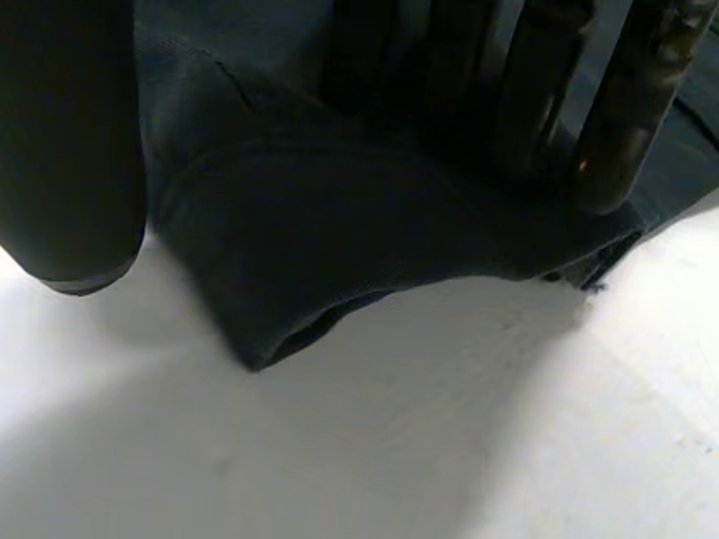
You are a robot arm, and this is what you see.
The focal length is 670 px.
Q1. How far away from the viewer does the spot at pixel 653,316 sit?
(a) 18.8cm
(b) 36.8cm
A1. a

Q2. does the spot at pixel 638,492 sit further than 27cm away from the lens
(a) No
(b) Yes
A2. a

Q3. I'm wondering how far the spot at pixel 635,373 is from the spot at pixel 619,339.
A3. 1.1cm

Q4. depth from camera for the spot at pixel 619,339
(a) 17.6cm
(b) 38.6cm
(c) 84.7cm
A4. a

